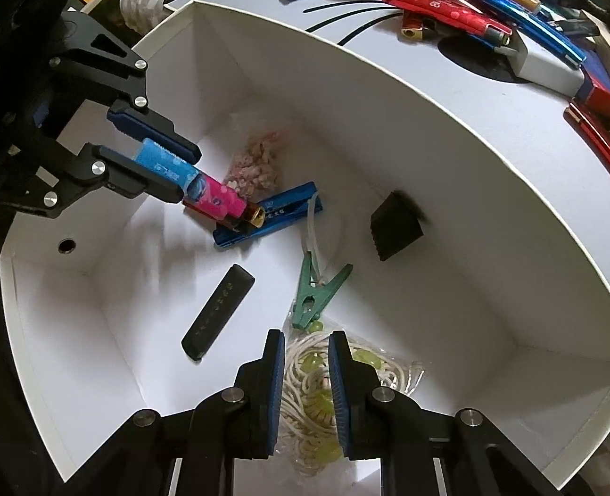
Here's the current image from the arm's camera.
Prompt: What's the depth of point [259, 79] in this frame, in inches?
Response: Looks like 7.5in.

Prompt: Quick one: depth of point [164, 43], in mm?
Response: I'd estimate 145mm.

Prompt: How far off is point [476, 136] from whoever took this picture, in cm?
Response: 6.8cm.

